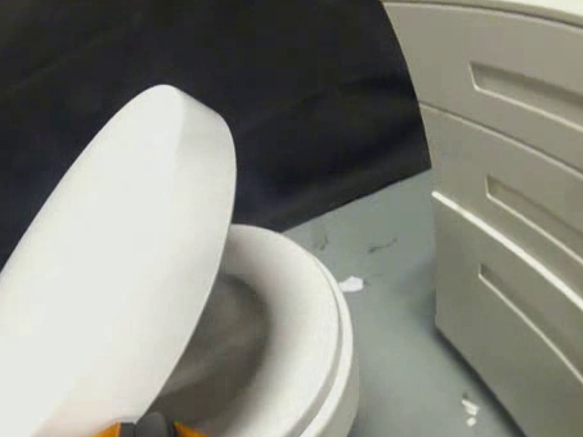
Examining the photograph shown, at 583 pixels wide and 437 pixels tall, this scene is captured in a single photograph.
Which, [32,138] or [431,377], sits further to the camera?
[32,138]

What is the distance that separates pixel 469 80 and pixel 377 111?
38.14 inches

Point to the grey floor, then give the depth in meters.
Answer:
(403, 360), 0.734 meters

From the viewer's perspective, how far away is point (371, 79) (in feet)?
3.891

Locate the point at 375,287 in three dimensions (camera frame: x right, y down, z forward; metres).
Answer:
(0.202, 0.174, 0.942)

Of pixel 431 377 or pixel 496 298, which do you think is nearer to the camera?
pixel 496 298

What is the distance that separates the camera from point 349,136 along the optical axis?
1254 millimetres

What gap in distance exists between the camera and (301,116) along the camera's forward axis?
1.161 m

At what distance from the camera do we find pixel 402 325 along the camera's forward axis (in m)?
0.815

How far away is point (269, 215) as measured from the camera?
4.155ft

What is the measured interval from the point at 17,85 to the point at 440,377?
45.85 inches

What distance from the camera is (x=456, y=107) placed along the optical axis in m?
0.368

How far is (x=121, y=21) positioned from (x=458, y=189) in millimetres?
841

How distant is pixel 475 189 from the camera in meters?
0.427

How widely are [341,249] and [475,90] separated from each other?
31.77 inches

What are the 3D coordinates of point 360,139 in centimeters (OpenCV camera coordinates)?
(23.1, -27.9, 127.4)

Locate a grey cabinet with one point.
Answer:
(577,206)

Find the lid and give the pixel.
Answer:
(95, 294)

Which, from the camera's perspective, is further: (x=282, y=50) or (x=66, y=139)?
(x=282, y=50)

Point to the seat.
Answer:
(305, 346)

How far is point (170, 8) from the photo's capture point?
0.862m
